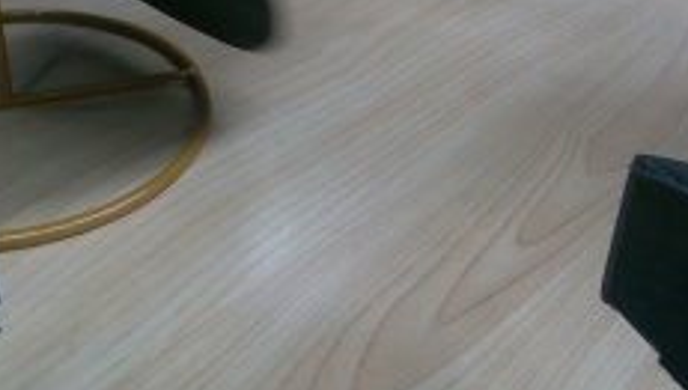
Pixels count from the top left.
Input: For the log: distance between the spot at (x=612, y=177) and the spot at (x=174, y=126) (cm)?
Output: approx. 17.0 cm
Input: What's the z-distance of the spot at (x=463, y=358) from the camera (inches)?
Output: approx. 7.4 in
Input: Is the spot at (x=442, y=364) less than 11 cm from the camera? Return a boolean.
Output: false
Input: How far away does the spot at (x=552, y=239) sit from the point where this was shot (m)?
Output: approx. 0.233 m
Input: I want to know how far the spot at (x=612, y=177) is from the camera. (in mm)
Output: approx. 268 mm
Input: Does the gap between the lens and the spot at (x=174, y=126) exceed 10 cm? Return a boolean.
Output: true
